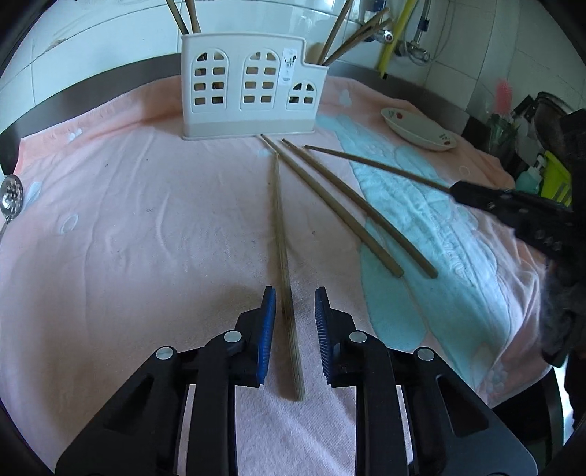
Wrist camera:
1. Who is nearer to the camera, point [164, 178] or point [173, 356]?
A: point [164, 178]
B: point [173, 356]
B: point [173, 356]
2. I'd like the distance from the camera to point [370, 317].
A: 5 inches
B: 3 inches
A: 5 inches
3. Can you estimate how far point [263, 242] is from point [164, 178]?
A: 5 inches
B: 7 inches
A: 5 inches
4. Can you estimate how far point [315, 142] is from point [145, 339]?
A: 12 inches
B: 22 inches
A: 12 inches
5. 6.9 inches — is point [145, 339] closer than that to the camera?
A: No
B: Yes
B: Yes
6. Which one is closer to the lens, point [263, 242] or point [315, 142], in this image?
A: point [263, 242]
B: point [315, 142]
A: point [263, 242]
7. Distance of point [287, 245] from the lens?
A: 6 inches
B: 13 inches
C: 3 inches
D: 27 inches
A: 6 inches
